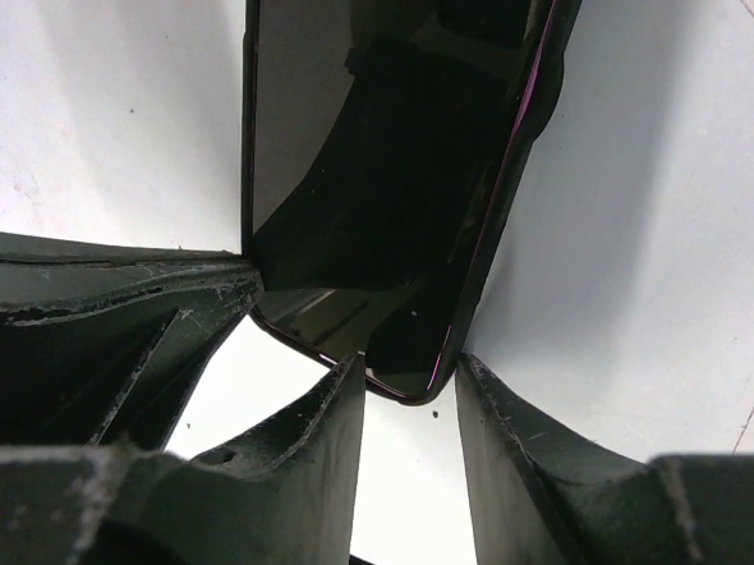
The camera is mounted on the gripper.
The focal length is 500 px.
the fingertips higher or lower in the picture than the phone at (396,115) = lower
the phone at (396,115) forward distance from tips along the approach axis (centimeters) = 3
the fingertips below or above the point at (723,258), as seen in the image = below
